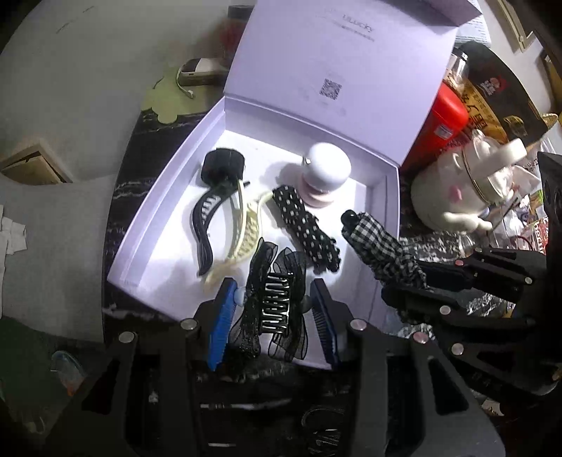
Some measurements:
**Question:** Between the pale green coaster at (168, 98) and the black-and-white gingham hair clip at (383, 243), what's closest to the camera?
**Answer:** The black-and-white gingham hair clip.

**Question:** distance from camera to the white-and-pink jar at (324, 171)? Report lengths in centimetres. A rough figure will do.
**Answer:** 20 cm.

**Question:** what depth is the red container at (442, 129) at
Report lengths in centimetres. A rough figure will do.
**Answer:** 20 cm.

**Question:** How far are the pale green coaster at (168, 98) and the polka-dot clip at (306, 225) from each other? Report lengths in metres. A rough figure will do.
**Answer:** 0.29 m.

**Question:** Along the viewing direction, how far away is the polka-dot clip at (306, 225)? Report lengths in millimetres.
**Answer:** 209 mm.

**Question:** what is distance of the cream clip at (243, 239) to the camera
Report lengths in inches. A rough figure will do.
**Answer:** 8 in.

